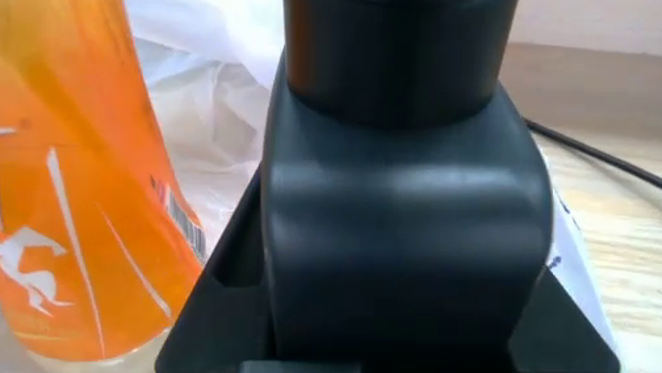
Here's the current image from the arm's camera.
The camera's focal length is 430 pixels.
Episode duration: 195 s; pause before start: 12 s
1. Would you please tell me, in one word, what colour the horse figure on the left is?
White
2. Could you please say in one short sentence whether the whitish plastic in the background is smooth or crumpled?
The whitish plastic is crumpled.
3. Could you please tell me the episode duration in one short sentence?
The episode duration is 195 s.
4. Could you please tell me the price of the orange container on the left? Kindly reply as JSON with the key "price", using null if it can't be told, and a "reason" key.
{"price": null, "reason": "The price can't be told from the photo."}
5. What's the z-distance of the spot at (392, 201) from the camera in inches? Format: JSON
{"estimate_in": 2.1}
